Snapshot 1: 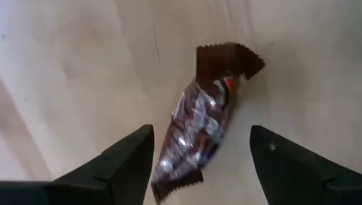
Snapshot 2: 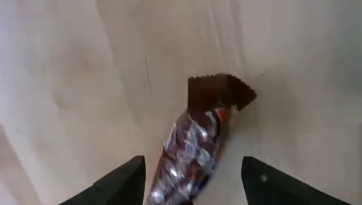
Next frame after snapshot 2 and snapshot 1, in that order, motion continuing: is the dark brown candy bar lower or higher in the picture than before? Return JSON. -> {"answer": "higher"}
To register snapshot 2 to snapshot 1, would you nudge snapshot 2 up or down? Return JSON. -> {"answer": "up"}
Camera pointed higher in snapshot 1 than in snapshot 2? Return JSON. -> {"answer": "no"}
